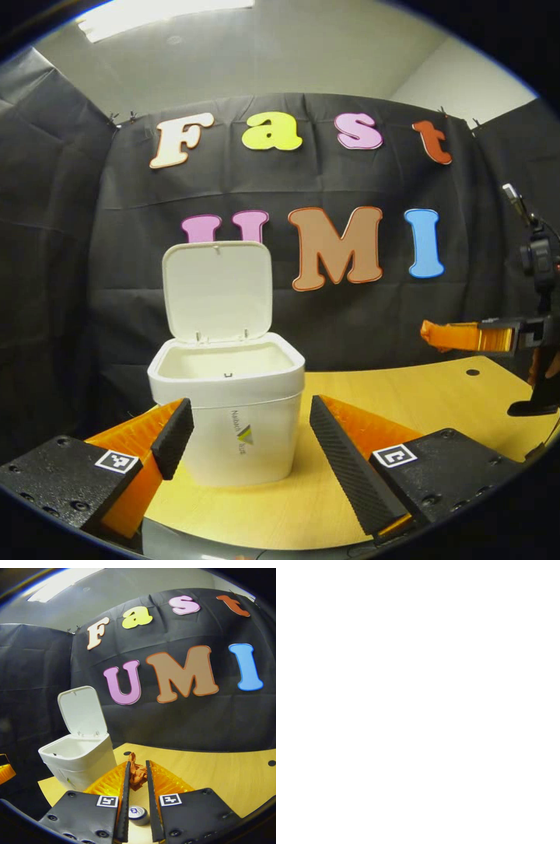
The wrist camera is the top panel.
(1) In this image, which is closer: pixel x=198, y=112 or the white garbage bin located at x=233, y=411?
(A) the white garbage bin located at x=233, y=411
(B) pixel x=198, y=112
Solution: A
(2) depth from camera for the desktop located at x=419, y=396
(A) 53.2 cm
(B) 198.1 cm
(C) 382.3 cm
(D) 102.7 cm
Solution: A
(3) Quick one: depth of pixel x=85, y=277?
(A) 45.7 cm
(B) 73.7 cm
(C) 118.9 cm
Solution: B
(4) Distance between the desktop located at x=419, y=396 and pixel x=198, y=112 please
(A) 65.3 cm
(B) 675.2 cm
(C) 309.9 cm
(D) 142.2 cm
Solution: D
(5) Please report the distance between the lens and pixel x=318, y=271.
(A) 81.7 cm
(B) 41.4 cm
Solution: A
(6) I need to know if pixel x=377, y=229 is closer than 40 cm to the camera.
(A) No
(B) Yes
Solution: A
